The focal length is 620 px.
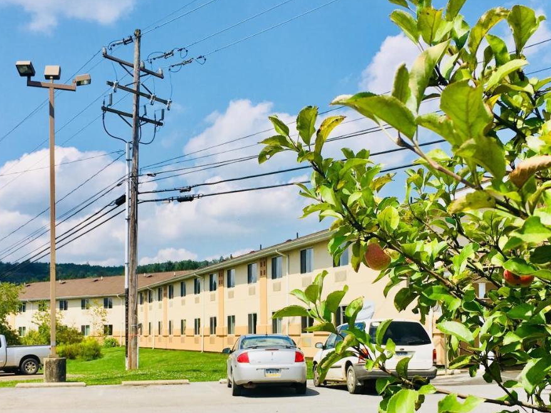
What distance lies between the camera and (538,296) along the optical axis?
224cm

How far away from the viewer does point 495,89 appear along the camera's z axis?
190 centimetres

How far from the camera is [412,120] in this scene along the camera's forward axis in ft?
4.21

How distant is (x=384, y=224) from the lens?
2.52 metres

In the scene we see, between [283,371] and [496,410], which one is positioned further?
[283,371]

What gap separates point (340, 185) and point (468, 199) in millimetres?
956

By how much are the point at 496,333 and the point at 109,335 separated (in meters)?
69.5

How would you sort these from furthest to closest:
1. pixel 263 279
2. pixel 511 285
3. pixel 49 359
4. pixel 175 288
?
pixel 175 288 > pixel 263 279 > pixel 49 359 > pixel 511 285

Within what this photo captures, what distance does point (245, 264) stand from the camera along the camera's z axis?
3933 cm

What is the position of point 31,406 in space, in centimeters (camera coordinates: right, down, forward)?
(-533, 439, 1409)

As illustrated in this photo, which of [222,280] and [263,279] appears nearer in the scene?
[263,279]

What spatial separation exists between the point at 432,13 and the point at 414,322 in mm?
15339

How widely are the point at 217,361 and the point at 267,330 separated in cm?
407

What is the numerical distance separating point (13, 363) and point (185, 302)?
904 inches

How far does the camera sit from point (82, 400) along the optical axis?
15.0 m

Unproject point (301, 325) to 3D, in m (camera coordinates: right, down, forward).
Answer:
(1.34, 6.12, 31.90)

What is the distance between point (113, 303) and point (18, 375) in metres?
41.3

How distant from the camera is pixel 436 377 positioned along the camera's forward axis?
19.0 m

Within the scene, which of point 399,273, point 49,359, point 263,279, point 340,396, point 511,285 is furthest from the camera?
point 263,279

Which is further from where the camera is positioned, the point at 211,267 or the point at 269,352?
the point at 211,267

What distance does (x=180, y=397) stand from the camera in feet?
49.9

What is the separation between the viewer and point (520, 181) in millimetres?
1327

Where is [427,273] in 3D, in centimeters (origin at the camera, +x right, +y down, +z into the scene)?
(63, 28, 254)
